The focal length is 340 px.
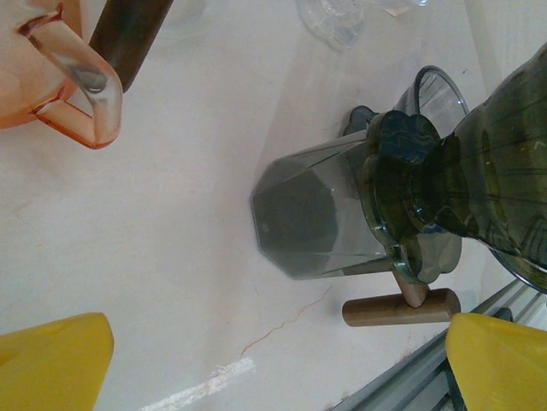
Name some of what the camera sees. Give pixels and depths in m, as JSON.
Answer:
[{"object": "grey cup", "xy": [316, 218], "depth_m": 0.189}]

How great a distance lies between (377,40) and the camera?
0.39 m

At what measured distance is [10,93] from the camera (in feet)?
0.42

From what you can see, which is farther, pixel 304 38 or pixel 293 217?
pixel 304 38

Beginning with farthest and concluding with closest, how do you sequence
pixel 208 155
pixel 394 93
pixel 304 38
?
1. pixel 394 93
2. pixel 304 38
3. pixel 208 155

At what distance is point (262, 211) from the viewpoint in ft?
0.74

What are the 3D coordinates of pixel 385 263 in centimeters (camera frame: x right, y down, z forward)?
(5.7, 3.0, 17.1)

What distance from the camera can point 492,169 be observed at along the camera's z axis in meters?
0.12

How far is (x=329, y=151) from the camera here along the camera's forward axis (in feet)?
0.63

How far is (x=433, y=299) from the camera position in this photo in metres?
0.20

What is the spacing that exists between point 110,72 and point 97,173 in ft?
0.26

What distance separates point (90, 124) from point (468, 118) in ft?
0.52

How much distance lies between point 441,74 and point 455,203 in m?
0.19

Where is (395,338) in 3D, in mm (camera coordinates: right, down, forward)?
(112, 124, 309)

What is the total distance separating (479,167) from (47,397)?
151 mm

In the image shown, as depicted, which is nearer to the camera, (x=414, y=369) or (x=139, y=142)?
(x=139, y=142)

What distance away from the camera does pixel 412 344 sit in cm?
32.5

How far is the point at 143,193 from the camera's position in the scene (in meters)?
0.19
